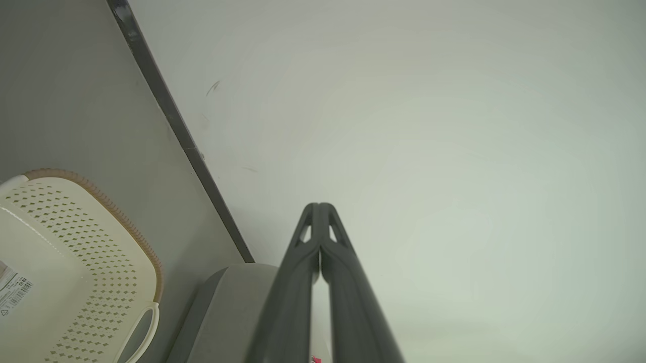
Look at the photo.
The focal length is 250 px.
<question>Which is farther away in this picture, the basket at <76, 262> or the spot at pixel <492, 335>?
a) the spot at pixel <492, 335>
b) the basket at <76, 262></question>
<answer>a</answer>
